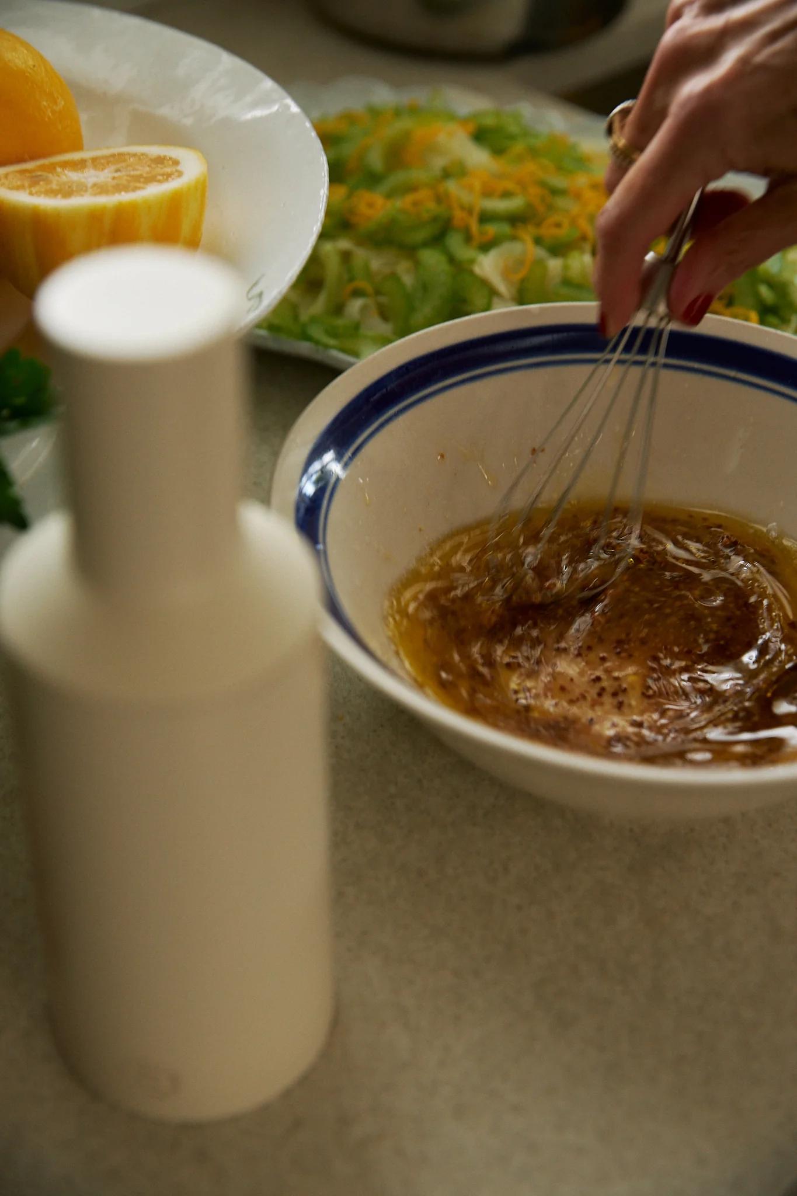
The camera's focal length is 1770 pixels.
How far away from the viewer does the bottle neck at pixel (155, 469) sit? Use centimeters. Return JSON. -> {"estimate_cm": 41.2}
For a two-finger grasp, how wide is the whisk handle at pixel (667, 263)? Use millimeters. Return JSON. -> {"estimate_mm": 11}
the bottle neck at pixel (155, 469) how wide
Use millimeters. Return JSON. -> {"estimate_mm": 41}
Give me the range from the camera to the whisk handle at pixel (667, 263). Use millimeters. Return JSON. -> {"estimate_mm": 629}
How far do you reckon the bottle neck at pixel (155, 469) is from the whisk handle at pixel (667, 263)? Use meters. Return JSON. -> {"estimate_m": 0.280}
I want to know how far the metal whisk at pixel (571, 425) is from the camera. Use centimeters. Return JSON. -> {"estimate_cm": 68.1}
